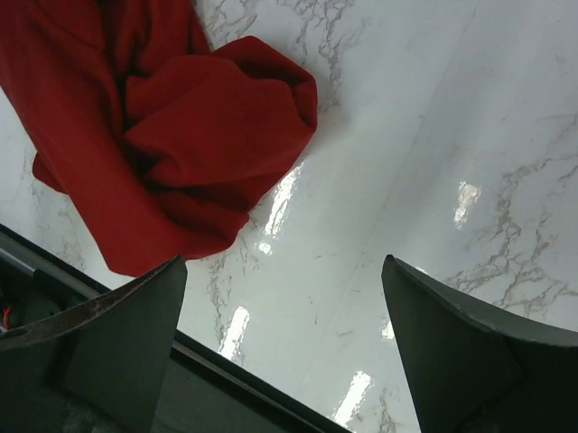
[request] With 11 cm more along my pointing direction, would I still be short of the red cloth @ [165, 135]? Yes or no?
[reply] No
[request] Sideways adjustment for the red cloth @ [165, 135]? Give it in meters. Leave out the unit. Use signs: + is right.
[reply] -0.066
